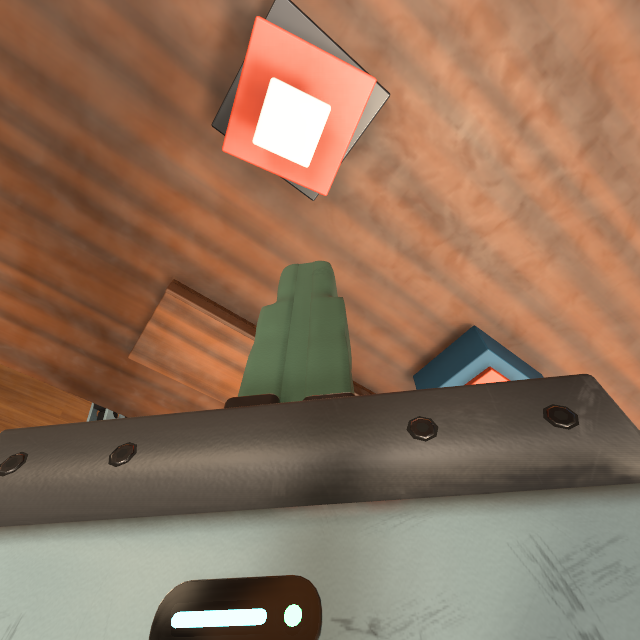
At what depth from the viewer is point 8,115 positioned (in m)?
0.340

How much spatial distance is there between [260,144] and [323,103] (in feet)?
0.154

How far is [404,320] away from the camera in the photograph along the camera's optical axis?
46.5cm

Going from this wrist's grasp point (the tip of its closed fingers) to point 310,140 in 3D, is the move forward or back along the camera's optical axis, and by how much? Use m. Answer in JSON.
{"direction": "forward", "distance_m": 0.089}

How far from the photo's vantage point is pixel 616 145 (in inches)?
13.77

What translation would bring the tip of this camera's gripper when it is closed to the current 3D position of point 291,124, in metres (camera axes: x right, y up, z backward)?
(-0.014, 0.109, -0.084)

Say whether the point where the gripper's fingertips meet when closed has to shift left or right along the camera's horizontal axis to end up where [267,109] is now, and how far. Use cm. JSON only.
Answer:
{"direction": "left", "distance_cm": 2.9}

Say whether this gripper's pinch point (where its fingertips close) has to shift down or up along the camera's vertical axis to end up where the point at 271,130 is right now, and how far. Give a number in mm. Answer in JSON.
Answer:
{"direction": "up", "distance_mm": 107}

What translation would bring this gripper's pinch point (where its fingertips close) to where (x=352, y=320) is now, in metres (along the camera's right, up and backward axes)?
(0.045, -0.015, -0.314)

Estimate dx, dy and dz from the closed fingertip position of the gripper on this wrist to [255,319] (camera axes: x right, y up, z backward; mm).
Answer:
(-77, -14, -314)

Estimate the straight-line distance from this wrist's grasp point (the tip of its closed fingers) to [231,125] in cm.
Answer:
19.4

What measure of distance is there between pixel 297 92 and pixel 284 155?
1.46 inches

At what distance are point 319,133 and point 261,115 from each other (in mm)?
38

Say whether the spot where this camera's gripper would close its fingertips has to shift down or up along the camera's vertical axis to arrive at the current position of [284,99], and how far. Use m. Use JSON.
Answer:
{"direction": "up", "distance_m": 0.121}

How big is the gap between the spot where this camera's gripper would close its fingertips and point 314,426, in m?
0.095

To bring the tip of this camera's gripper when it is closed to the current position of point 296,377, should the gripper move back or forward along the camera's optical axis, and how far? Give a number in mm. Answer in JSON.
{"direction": "back", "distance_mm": 60}

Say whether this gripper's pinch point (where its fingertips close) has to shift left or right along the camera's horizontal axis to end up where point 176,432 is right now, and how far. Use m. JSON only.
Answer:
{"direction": "left", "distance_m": 0.021}

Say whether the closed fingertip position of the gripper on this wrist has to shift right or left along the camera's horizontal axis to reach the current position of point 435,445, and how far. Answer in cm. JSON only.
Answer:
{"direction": "right", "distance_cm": 2.1}

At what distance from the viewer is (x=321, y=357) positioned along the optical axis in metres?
0.096

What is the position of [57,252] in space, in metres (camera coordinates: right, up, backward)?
(-0.294, 0.076, -0.417)
